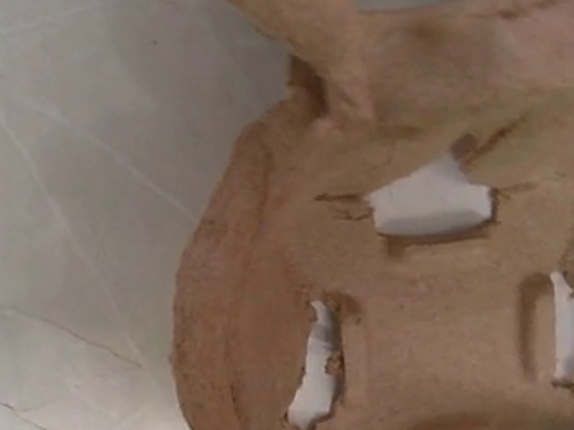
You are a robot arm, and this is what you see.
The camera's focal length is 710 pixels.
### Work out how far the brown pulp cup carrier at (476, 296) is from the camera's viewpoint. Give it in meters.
0.134 meters.

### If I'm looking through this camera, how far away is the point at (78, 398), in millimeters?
120 millimeters.

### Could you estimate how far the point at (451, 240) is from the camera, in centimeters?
13.2 centimeters.

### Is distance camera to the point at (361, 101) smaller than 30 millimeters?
No.

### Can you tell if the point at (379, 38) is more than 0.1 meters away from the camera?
No.

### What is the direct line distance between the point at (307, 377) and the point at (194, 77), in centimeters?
5.7 centimeters.

